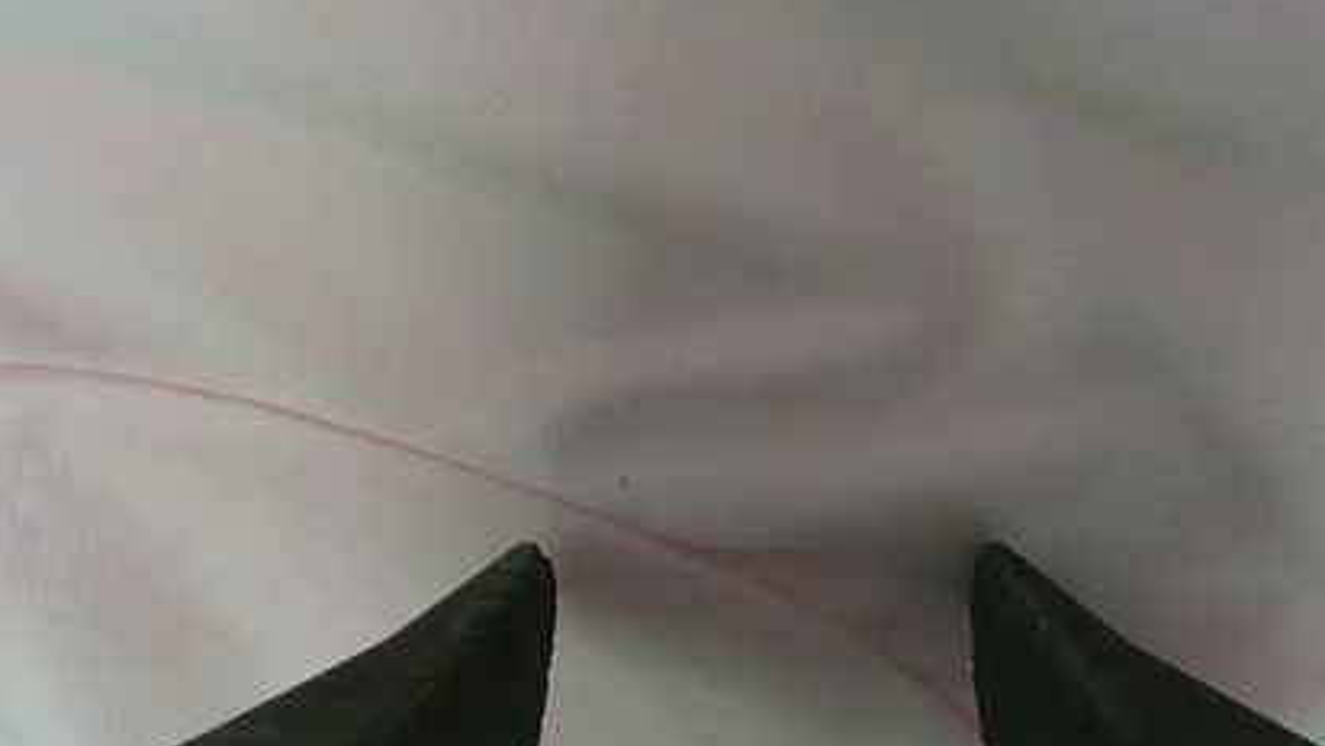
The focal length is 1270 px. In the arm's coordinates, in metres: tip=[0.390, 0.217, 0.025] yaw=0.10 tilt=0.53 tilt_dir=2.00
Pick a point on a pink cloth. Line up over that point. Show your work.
Pink cloth: at (757, 123)
Spot straight below the gripper: (768, 550)
Offset right in the picture ~ -0.001 m
Offset up in the picture ~ 0.051 m
Picture right, in the arm's axes = (cos(yaw), sin(yaw)) = (cos(0.10), sin(0.10)) = (0.995, 0.100)
Picture up, in the arm's axes = (-sin(yaw), cos(yaw)) = (-0.100, 0.995)
Move = offset right * picture right + offset up * picture up = -0.001 * (0.995, 0.100) + 0.051 * (-0.100, 0.995) = (-0.006, 0.051) m
Target = tip + move = (0.390, 0.217) + (-0.006, 0.051) = (0.384, 0.268) m
Distance to move = sqrt((-0.006)**2 + 0.051**2) = 0.051 m
Lined up to begin with (within 0.02 m)? 0.051 >= 0.02, so no
